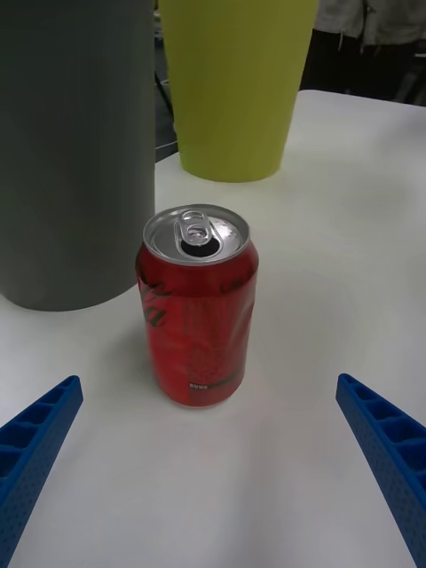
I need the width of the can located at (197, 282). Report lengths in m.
Best guess: 0.06 metres.
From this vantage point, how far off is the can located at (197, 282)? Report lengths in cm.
That's 16 centimetres.
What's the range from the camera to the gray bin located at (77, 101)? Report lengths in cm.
Somewhere near 20 centimetres.
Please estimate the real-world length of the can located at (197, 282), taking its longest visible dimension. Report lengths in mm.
I'd put the can located at (197, 282) at 128 millimetres.
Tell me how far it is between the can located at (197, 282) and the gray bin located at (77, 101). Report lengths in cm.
About 13 centimetres apart.
